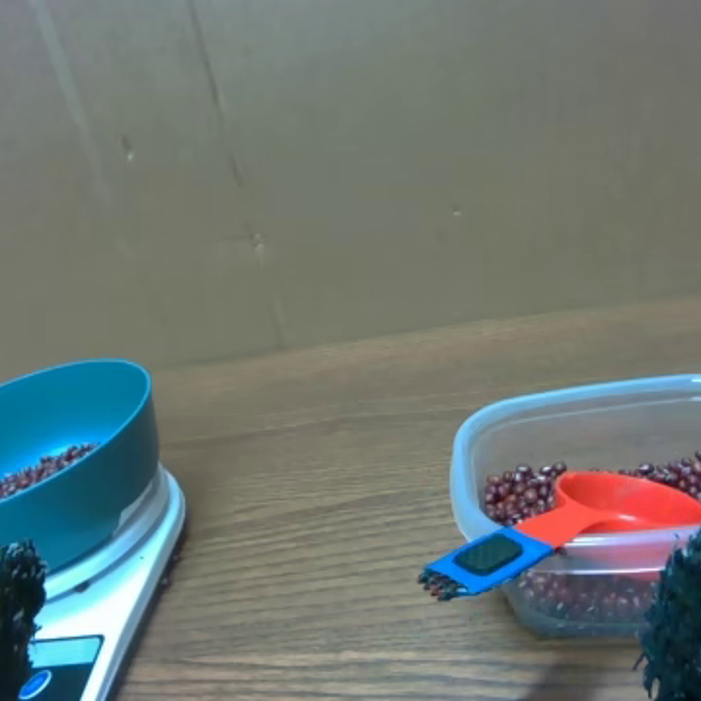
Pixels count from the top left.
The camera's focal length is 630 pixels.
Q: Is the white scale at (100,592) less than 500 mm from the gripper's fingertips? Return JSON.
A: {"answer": true}
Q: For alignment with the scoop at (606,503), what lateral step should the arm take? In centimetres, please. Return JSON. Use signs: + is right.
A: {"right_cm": 11.2}
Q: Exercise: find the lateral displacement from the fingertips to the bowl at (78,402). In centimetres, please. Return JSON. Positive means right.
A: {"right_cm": -19.6}
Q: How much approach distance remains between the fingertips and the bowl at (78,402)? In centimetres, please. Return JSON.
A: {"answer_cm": 31.6}
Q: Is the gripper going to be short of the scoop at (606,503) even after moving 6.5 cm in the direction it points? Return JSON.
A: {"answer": true}
